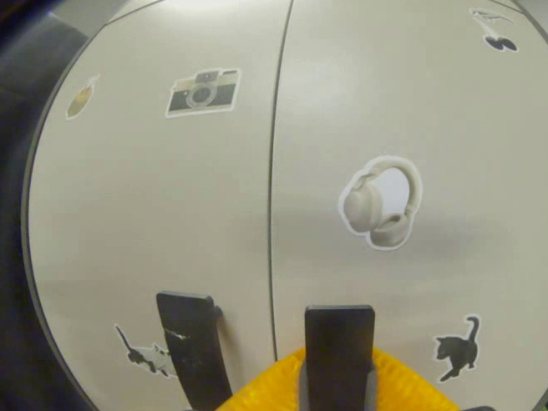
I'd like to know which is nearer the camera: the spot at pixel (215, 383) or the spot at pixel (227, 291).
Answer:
the spot at pixel (215, 383)
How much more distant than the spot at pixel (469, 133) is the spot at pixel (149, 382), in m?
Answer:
0.04m
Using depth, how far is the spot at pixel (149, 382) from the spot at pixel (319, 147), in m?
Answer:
0.24m
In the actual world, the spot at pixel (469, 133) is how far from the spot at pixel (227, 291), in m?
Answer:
0.18m
